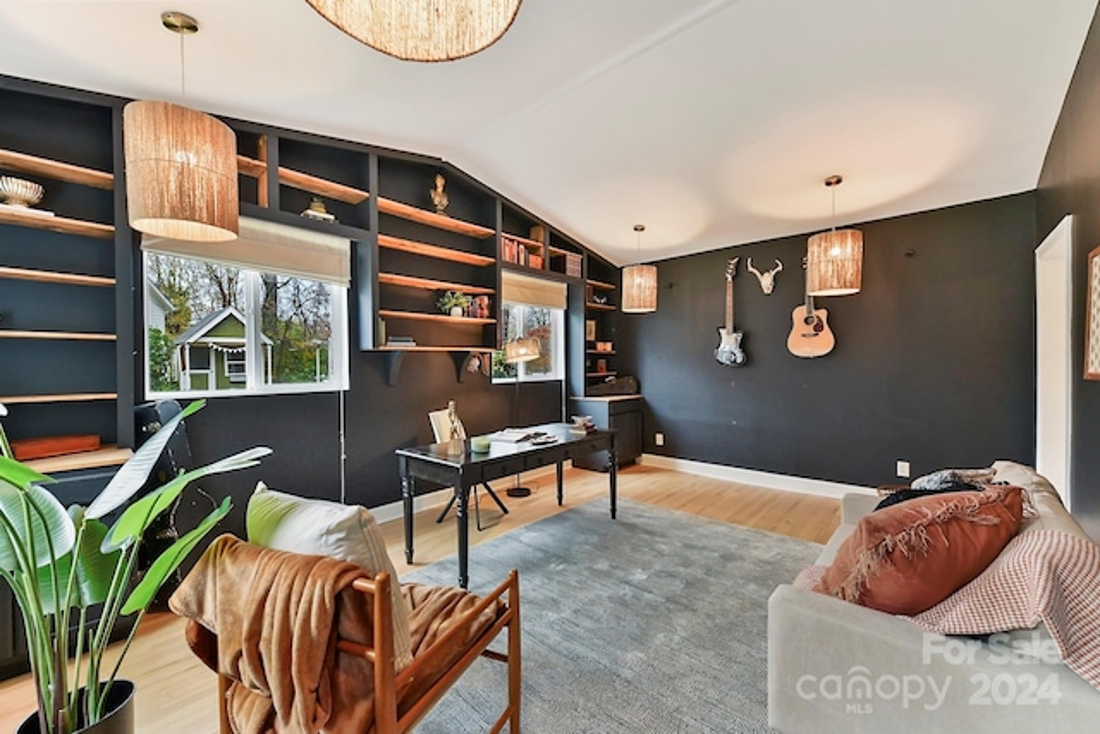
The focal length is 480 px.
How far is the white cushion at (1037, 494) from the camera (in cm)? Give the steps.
Opposite edges: (993, 463), (1090, 539)
True span ≈ 44.3 cm
Apparent span = sqrt((1090 - 993)^2 + (539 - 463)^2) = 123 px
Depth = focal length * true span / apparent span = 480 * 44.3 / 123 = 172.9 cm
